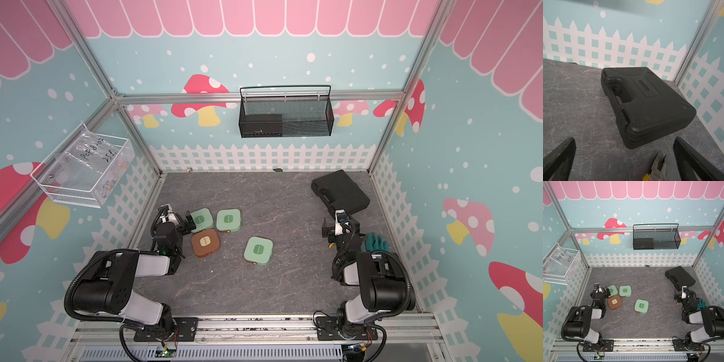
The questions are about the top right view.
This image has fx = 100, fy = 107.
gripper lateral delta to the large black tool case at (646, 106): 5cm right
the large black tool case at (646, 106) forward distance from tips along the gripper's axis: 12cm
